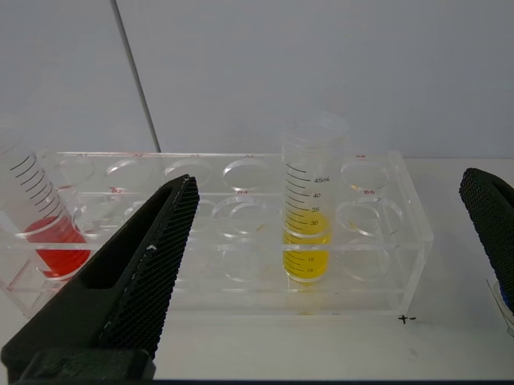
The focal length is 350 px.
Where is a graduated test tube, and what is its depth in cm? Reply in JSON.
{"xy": [315, 139], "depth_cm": 14.5}
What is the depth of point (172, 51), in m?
0.28
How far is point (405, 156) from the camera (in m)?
0.36
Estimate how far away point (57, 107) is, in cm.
31.3
